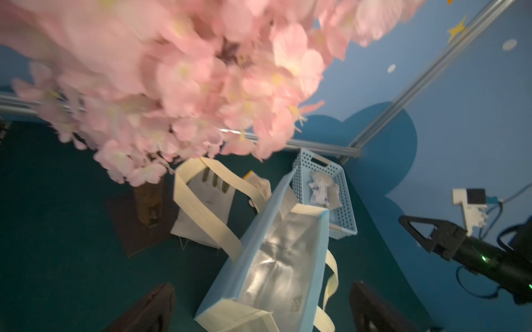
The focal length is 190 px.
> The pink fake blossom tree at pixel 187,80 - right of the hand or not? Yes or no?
No.
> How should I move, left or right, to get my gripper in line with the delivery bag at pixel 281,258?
right
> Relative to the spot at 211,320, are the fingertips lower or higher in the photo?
Higher.
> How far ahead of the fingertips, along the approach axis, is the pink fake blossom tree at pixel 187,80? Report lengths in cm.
5.9
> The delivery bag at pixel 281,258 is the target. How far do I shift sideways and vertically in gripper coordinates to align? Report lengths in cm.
4.7 right, 27.8 down
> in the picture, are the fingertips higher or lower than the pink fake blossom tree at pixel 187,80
Lower.
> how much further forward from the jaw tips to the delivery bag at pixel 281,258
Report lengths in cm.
26.4
